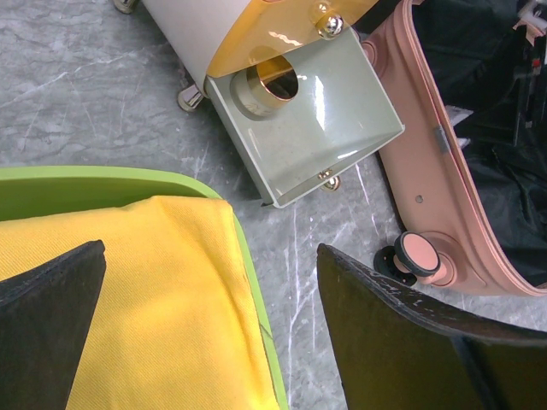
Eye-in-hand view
left or right from the gripper to the yellow cloth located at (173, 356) ... Left
forward TCP travel left to the green tray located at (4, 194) ... 7 cm
